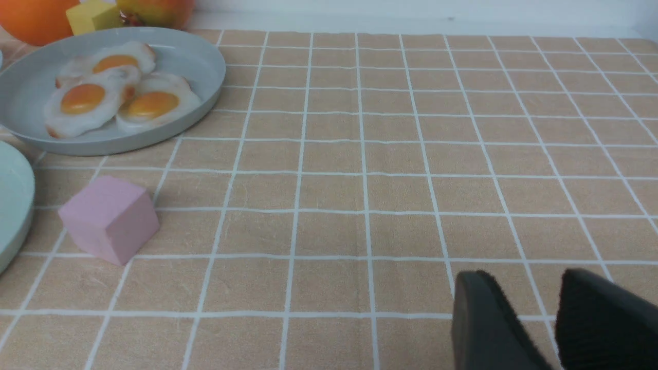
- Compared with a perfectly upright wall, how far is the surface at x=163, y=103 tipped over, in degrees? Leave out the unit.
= 84
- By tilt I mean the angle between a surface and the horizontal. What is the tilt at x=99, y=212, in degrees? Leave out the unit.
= 1
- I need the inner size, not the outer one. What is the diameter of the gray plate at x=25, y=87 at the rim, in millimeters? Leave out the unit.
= 174
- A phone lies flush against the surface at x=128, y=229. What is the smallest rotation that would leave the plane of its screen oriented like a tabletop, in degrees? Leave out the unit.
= 90
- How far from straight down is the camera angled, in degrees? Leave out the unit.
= 47
